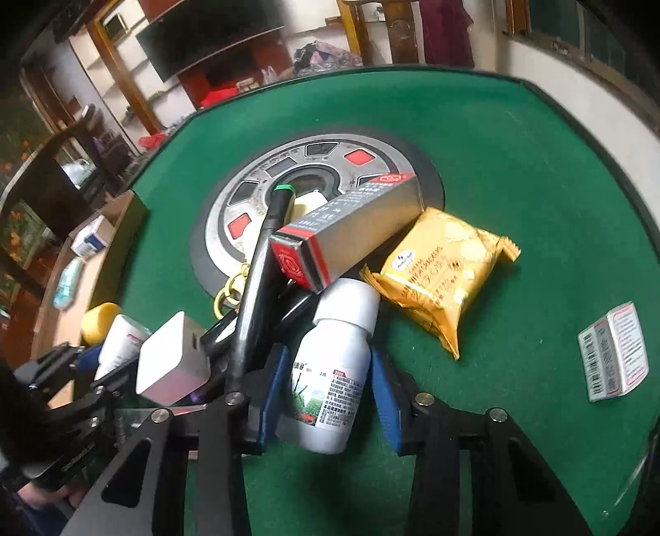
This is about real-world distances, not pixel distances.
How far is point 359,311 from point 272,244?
0.054 metres

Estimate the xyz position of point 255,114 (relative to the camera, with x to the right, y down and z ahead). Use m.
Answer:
(-0.126, -0.306, 0.370)

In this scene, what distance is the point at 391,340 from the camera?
0.448 ft

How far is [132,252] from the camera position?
251 mm

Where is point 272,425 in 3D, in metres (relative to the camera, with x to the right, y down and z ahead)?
(-0.018, 0.047, 0.074)

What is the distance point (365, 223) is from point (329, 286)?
3.8 centimetres

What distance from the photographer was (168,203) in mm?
281

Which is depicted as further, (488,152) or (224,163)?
(224,163)

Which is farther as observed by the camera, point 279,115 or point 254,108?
point 254,108

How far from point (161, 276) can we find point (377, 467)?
240mm

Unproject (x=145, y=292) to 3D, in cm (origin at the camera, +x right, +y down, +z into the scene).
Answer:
(-18.1, 0.9, 20.7)

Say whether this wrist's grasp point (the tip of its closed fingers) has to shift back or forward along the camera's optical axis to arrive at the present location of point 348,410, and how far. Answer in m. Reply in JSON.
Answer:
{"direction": "back", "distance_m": 0.033}

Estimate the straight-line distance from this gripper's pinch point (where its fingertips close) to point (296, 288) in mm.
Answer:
42

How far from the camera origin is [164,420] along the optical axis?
61 mm

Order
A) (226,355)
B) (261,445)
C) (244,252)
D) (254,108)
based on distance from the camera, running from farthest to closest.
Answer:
(254,108) > (244,252) > (226,355) > (261,445)

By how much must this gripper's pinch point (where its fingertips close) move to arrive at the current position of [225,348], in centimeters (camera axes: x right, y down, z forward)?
(-5.8, 0.0, 0.4)

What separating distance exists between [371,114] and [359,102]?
0.174 feet

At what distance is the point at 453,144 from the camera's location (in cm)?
21.2

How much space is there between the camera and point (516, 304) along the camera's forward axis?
0.413 ft

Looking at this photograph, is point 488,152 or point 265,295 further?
point 488,152

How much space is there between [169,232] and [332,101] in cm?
30.2

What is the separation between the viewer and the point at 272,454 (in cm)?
11.7

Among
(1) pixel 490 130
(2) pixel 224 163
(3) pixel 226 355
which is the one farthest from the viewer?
(2) pixel 224 163

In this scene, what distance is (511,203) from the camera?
16.2 cm

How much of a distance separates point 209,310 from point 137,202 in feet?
0.773

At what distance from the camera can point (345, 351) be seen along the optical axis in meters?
0.105

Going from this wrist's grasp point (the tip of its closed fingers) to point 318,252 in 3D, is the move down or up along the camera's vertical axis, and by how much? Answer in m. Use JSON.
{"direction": "up", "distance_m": 0.051}
